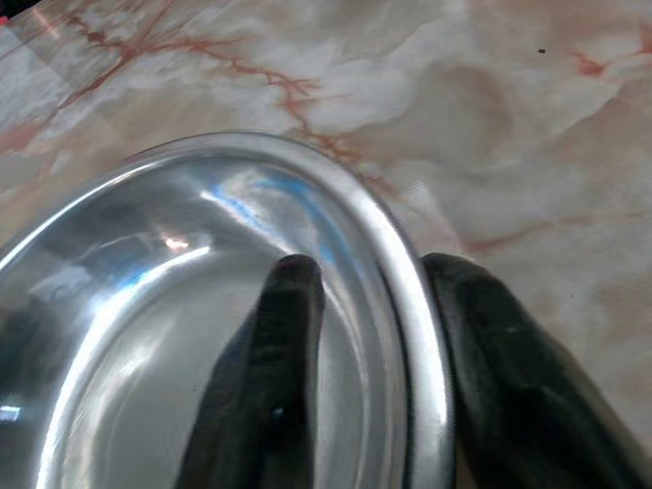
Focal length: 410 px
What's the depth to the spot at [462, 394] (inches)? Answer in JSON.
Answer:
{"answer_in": 3}
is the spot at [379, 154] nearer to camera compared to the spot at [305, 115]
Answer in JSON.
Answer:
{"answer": true}
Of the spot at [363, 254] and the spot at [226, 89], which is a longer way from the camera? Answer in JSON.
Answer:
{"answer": "spot at [226, 89]"}
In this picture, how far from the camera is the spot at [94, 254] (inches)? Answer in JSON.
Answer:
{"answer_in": 6}
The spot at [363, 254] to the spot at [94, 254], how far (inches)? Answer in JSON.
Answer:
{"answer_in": 5}
